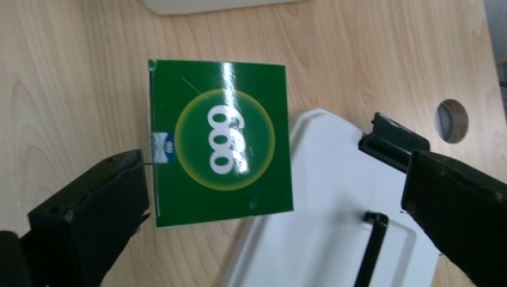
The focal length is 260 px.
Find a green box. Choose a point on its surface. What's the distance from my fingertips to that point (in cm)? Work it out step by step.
Where the fingertips would meet: pixel (273, 158), depth ≈ 11.2 cm
Green box: pixel (220, 153), depth ≈ 13.8 cm
Forward = object depth - fingertip depth = 13.8 - 11.2 = 2.6 cm
Right of the fingertips ≈ -2.6 cm
Down from the fingertips ≈ -0.1 cm
Total distance = √(forward² + right² + down²) = √(2.6² + (-2.6)² + (-0.1)²) = 3.7 cm
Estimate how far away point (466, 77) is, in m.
0.29
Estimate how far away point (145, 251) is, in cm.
19.5
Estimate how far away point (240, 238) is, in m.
0.21
